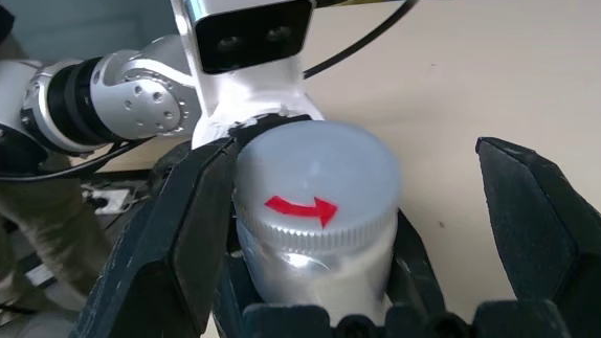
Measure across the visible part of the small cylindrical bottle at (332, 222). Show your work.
Real size ~ 4.8 cm
Edges: (237, 212), (394, 229)
Size in the image = sqrt((394 - 237)**2 + (229 - 212)**2) = 158 px
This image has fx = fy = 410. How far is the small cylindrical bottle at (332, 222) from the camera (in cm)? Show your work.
Distance from the camera = focal length * real size / size in the image = 410 * 4.8 / 158 = 12.5 cm
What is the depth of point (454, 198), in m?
0.320
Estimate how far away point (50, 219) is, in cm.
80.8
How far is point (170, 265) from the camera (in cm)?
7.6
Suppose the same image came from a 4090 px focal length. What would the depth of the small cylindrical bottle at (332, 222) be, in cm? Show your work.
Distance from the camera = focal length * real size / size in the image = 4090 * 4.8 / 158 = 124.3 cm
